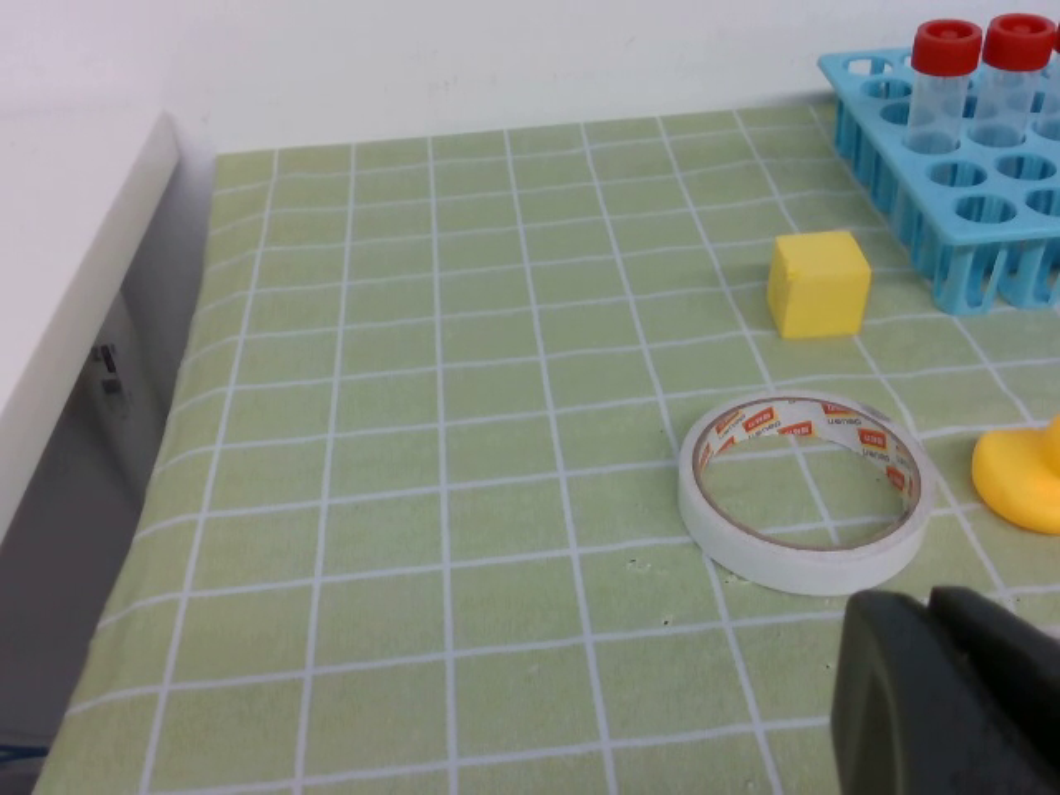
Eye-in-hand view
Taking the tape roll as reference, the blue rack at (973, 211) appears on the right side in the photo.
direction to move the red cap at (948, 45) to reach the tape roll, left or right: left
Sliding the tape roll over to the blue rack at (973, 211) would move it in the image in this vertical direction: up.
